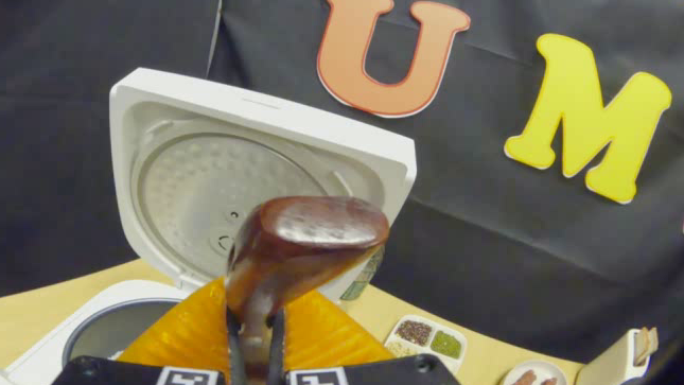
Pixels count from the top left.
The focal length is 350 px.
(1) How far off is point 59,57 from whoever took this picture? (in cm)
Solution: 53.5 centimetres
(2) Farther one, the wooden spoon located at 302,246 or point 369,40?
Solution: point 369,40
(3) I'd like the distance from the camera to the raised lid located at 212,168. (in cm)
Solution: 23.4 centimetres
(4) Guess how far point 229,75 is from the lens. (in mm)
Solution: 792 millimetres
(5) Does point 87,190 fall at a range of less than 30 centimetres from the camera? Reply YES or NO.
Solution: NO
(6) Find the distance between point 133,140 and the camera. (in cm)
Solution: 21.3 centimetres
